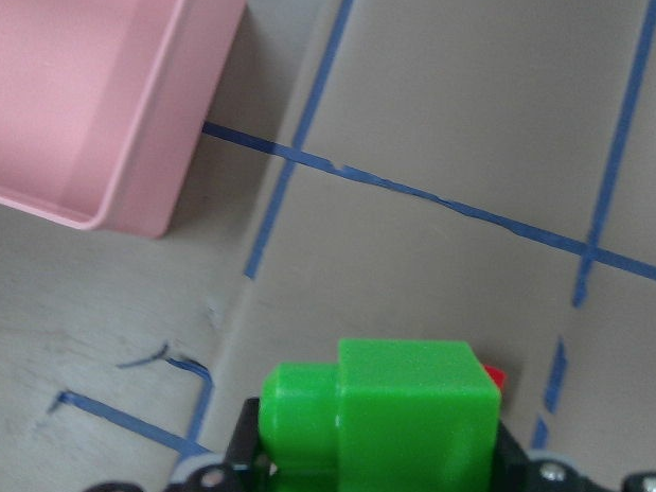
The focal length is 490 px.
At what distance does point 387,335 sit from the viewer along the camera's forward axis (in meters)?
0.368

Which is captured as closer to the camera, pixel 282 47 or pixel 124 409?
pixel 124 409

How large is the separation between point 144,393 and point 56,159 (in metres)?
0.209

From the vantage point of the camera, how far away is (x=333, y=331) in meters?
0.373

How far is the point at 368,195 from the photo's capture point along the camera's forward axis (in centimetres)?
38.4

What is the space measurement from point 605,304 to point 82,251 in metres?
0.408

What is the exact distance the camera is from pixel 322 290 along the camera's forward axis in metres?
0.378

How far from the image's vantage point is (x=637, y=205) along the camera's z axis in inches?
14.21

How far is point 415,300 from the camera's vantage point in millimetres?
369

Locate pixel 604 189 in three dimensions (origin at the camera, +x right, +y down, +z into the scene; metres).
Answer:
(0.208, -0.043, 0.365)

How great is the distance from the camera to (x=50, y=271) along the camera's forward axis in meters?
0.403

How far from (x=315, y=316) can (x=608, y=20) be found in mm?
328

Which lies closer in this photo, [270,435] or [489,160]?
[270,435]

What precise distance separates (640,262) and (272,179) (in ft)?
0.929

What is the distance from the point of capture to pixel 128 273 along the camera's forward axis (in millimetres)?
396

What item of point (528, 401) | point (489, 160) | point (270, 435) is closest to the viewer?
point (270, 435)

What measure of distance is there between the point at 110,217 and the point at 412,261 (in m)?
0.212

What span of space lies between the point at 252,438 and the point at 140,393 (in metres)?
0.289

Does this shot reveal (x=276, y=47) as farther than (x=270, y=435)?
Yes

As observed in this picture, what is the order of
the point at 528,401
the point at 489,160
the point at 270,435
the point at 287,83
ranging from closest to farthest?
the point at 270,435 → the point at 528,401 → the point at 489,160 → the point at 287,83

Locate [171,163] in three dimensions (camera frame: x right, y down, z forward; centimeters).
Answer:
(-11.6, -6.1, 36.3)

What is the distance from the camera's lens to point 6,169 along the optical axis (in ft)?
1.368

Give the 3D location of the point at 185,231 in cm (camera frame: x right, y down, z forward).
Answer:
(-11.4, -1.2, 39.6)
